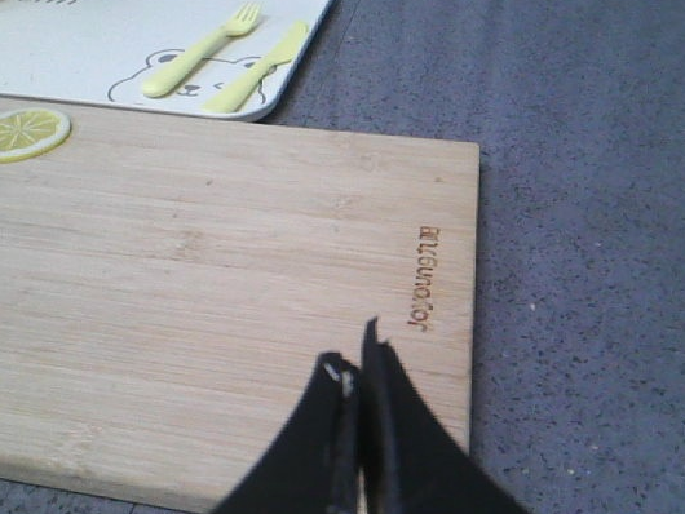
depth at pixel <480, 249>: 34.3 cm
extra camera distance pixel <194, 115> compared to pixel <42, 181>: 5.6 cm
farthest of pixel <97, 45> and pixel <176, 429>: pixel <97, 45>
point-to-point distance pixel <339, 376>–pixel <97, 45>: 49.8 cm
